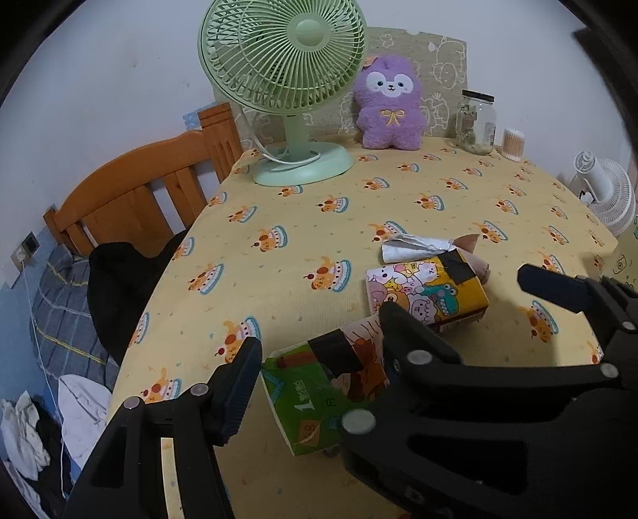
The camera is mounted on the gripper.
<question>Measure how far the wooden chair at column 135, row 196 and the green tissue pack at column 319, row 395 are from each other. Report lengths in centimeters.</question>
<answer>around 75.0 centimeters</answer>
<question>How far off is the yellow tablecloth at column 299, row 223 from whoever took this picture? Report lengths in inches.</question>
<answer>around 10.3 inches</answer>
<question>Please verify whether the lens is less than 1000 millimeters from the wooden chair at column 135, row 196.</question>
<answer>yes</answer>
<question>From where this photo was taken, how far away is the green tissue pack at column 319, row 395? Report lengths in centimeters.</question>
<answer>around 10.0 centimeters</answer>
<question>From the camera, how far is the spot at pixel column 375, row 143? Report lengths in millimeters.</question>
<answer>around 413 millimeters</answer>
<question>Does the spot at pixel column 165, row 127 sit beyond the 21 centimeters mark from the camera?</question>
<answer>yes</answer>
